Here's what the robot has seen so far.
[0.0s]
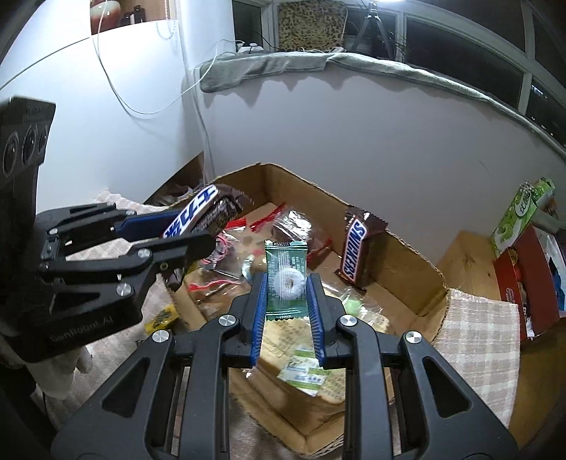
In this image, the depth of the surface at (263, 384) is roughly 14.2 cm.
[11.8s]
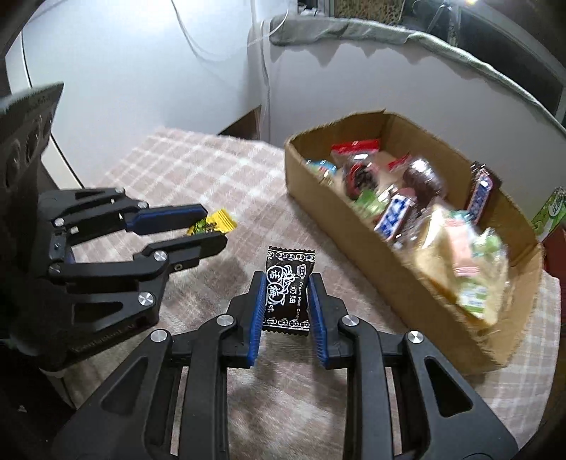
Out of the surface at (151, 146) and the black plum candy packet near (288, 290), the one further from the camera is the surface at (151, 146).
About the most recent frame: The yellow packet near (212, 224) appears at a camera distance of 14.7 cm.
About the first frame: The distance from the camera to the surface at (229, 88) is 54.7 cm.
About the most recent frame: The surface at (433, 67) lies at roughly 34.1 cm from the camera.
